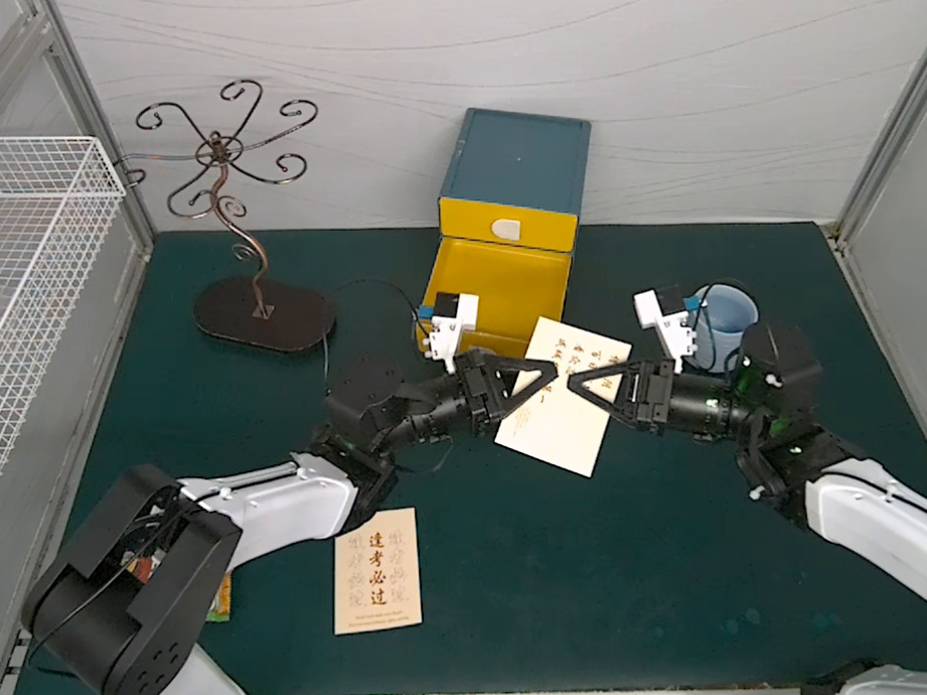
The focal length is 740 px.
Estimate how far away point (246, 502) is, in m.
0.529
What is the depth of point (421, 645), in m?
0.833
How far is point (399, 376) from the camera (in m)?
0.656
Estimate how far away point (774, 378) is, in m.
0.625
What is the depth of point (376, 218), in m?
1.254
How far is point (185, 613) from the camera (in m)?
0.454
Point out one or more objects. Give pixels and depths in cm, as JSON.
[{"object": "teal drawer cabinet", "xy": [508, 158], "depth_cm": 102.7}, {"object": "brown metal jewelry stand", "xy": [266, 313], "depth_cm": 111.2}]
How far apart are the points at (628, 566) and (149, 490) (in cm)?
58.7
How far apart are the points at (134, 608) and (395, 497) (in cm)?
29.7
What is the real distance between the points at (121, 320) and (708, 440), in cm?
92.8
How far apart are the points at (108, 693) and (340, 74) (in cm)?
82.8
